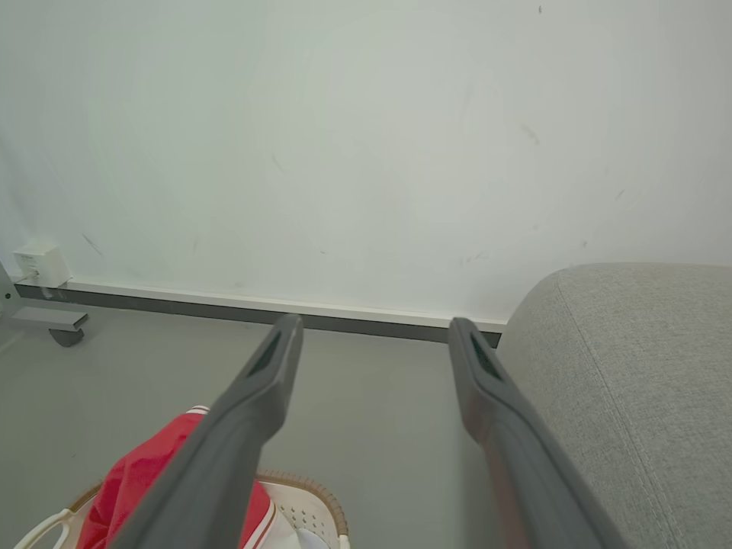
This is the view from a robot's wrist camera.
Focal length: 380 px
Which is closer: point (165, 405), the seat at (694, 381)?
The seat at (694, 381).

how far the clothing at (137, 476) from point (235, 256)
0.498 metres.

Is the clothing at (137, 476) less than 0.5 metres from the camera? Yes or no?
Yes.

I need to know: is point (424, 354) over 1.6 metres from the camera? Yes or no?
No.

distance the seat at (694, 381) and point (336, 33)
0.609 metres.

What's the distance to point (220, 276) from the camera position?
0.839 metres.

